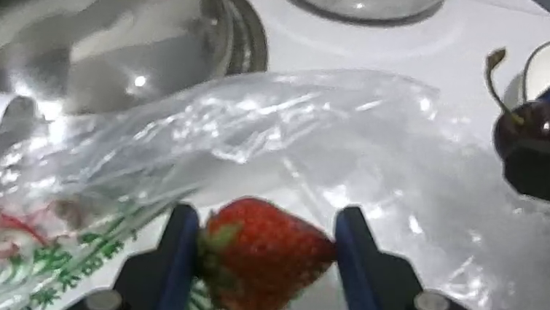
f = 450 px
How wide does the hand have to open to take the strawberry (cm)? Round it.
3 cm.

I'm wondering how far the strawberry seen at (x=264, y=265) is from the plastic bag seen at (x=122, y=162). Report lengths in cm. Round it.
9 cm.

So which is further, the plastic bag or the strawberry?
The plastic bag.

